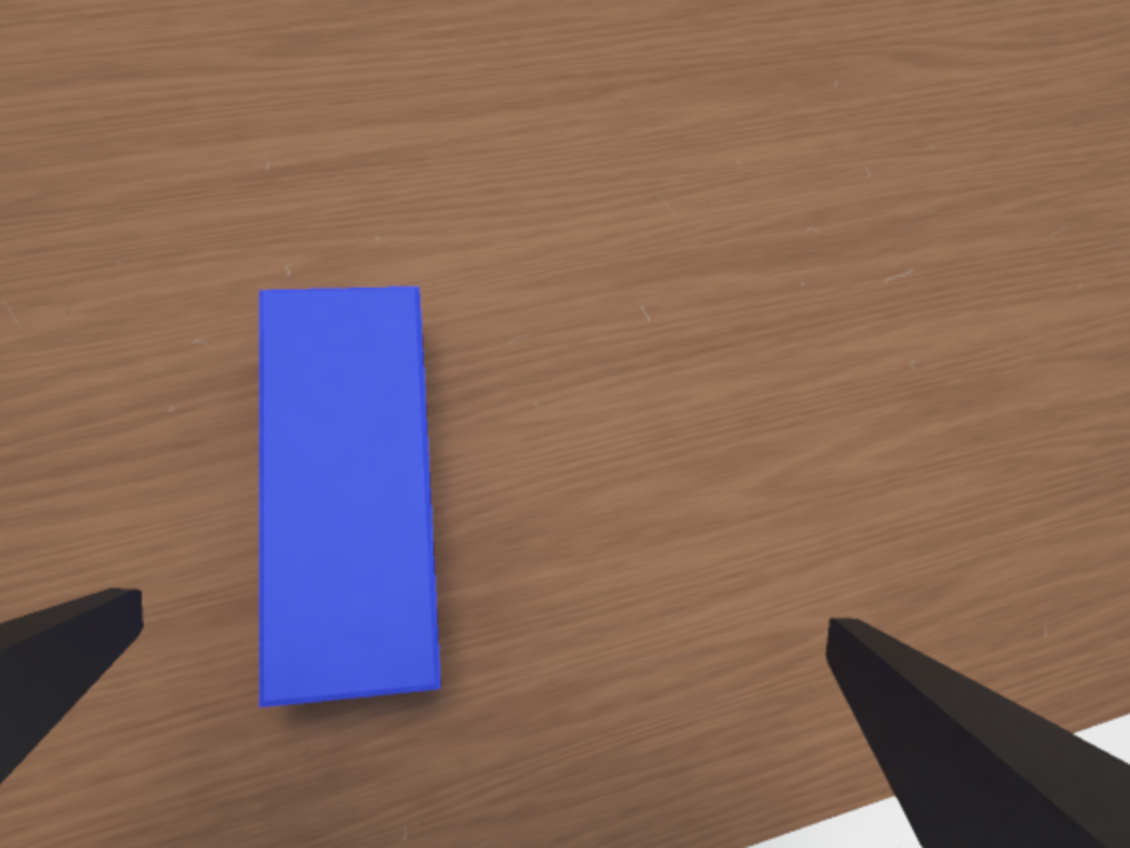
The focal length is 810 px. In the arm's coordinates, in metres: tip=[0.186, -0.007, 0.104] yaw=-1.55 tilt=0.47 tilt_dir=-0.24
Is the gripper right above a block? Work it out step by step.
Block: pixel (344, 497)
Where the gripper would land: (467, 634)
Offset right in the picture ≈ -0.030 m
Offset up in the picture ≈ 0.029 m
Picture right, in the arm's axes = (cos(yaw), sin(yaw)) = (cos(-1.55), sin(-1.55)) = (0.021, -1.000)
Picture up, in the arm's axes = (-sin(yaw), cos(yaw)) = (1.000, 0.021)
Move = offset right * picture right + offset up * picture up = -0.030 * (0.021, -1.000) + 0.029 * (1.000, 0.021) = (0.028, 0.031) m
Target = tip + move = (0.186, -0.007) + (0.028, 0.031) = (0.214, 0.024) m
Length of the move = sqrt(0.028^2 + 0.031^2) = 0.042 m
Lined up (within 0.02 m)? 0.042 >= 0.02, so no
